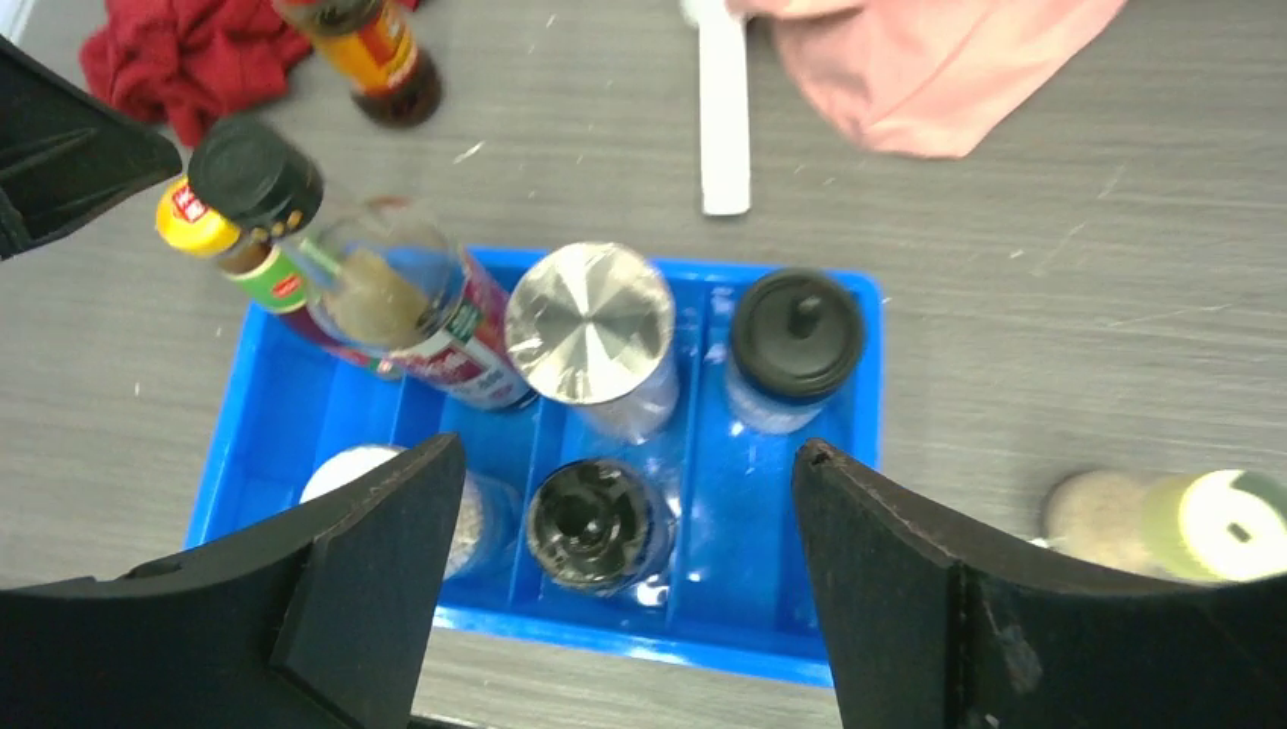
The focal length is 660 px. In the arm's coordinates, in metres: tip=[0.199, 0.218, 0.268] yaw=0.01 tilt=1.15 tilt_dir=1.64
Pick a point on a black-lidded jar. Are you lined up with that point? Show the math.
Black-lidded jar: at (797, 340)
Spot straight below the gripper: (684, 514)
Offset right in the picture ≈ 0.058 m
Offset up in the picture ≈ 0.071 m
Picture right, in the arm's axes = (cos(yaw), sin(yaw)) = (cos(0.01), sin(0.01)) = (1.000, 0.010)
Picture up, in the arm's axes = (-sin(yaw), cos(yaw)) = (-0.010, 1.000)
Move = offset right · picture right + offset up · picture up = 0.058 · (1.000, 0.010) + 0.071 · (-0.010, 1.000) = (0.057, 0.072) m
Target = tip + move = (0.199, 0.218) + (0.057, 0.072) = (0.256, 0.290) m
Length of the move = √(0.057² + 0.072²) = 0.092 m
Lined up (within 0.02 m)? 0.092 ≥ 0.02, so no
